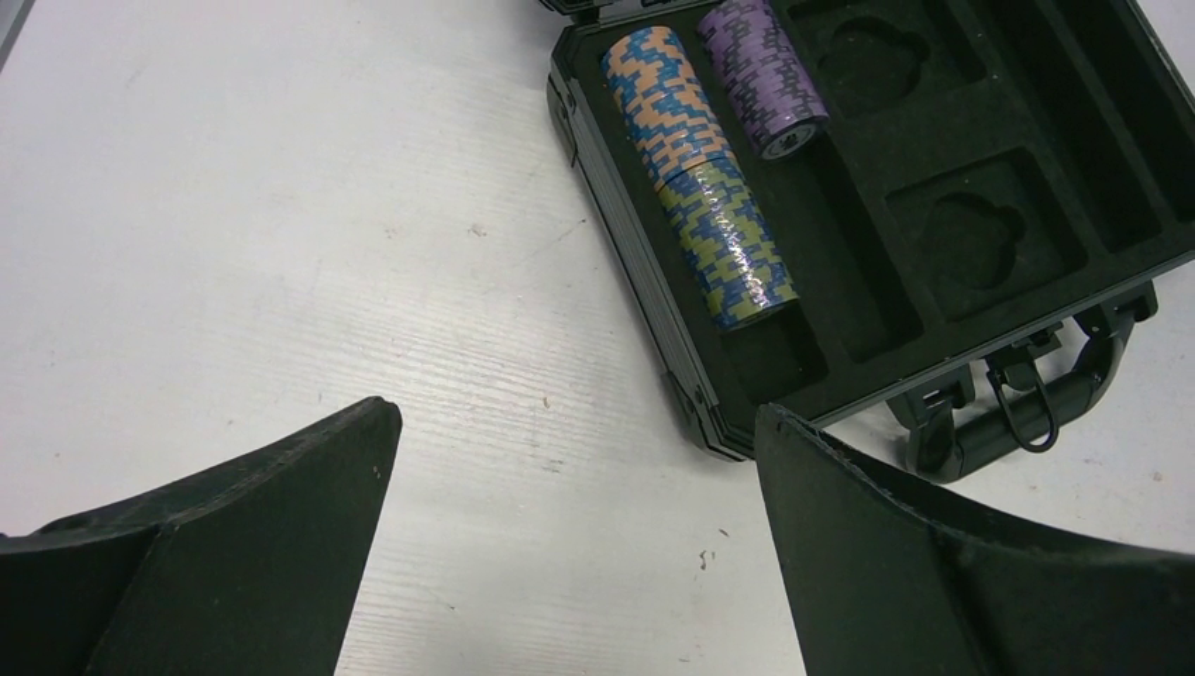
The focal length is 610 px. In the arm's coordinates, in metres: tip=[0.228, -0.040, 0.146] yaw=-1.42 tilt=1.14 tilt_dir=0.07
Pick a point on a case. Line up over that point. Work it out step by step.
Case: at (981, 210)
Spot straight below the gripper: (529, 453)
Offset right in the image ≈ 0.227 m
Offset up in the image ≈ 0.127 m
Image right, in the arm's axes = (cos(yaw), sin(yaw)) = (cos(-1.42), sin(-1.42)) = (0.150, -0.989)
Image up, in the arm's axes = (-sin(yaw), cos(yaw)) = (0.989, 0.150)
Move = offset right × image right + offset up × image up = 0.227 × (0.150, -0.989) + 0.127 × (0.989, 0.150) = (0.160, -0.205) m
New position = tip + move = (0.228, -0.040) + (0.160, -0.205) = (0.388, -0.245) m
Distance to move = √(0.160² + (-0.205)²) = 0.260 m
Lined up before the move (within 0.02 m)? 0.260 ≥ 0.02, so no
